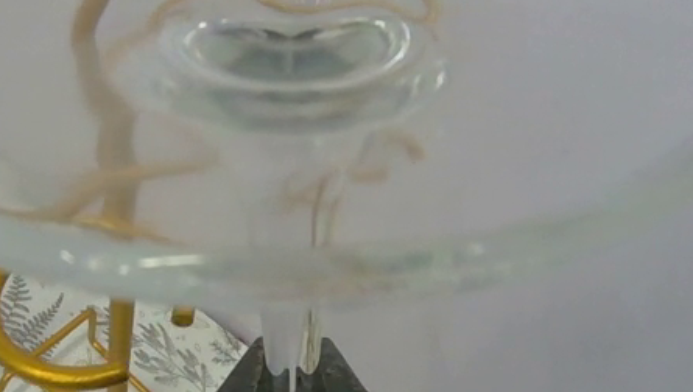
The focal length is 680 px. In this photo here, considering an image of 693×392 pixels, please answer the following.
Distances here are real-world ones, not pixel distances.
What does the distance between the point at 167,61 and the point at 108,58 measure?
0.45 inches

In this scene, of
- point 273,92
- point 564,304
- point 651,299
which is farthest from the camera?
point 564,304

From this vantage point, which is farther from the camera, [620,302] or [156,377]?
[156,377]

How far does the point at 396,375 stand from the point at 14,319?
10.27 inches

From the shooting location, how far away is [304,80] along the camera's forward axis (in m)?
0.139

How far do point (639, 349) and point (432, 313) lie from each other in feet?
0.353

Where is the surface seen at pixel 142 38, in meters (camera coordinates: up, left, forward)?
(0.031, 0.041, 0.135)

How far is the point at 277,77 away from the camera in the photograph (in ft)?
0.452

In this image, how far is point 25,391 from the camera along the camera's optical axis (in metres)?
0.410

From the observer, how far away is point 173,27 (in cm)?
13.6

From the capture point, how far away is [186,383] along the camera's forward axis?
1.485ft

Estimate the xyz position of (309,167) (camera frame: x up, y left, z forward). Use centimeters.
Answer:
(0.6, 0.8, 13.6)

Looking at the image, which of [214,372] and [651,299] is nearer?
[651,299]

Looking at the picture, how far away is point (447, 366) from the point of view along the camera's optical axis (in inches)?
15.71

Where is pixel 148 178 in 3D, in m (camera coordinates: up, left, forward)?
(0.003, 0.037, 0.126)

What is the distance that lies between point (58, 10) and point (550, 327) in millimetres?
283

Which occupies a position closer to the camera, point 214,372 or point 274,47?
point 274,47

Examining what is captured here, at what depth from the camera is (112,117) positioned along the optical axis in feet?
0.421

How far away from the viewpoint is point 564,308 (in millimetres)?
332

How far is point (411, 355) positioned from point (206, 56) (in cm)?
30.9

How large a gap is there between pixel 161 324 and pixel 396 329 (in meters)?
0.180

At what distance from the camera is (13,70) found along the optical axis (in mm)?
128

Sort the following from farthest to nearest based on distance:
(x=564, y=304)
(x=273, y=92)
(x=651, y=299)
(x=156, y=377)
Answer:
(x=156, y=377), (x=564, y=304), (x=651, y=299), (x=273, y=92)
